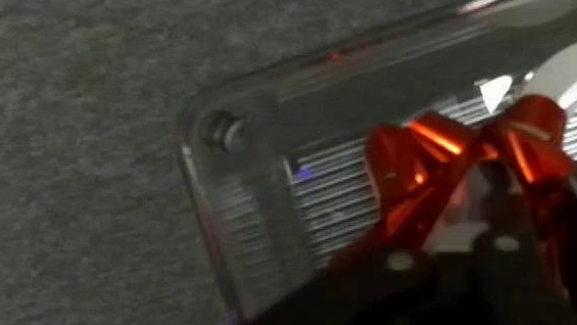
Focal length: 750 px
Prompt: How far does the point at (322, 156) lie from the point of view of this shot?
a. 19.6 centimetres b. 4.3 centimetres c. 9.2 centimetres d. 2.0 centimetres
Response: a.

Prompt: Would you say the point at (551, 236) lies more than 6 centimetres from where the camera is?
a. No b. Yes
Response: b.

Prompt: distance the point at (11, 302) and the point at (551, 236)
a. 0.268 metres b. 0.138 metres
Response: b.

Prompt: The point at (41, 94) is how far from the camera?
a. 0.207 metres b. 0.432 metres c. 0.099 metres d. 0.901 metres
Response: a.

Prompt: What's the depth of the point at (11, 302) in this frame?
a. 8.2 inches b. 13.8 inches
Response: a.

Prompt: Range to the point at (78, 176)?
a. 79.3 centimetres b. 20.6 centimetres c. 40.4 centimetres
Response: b.

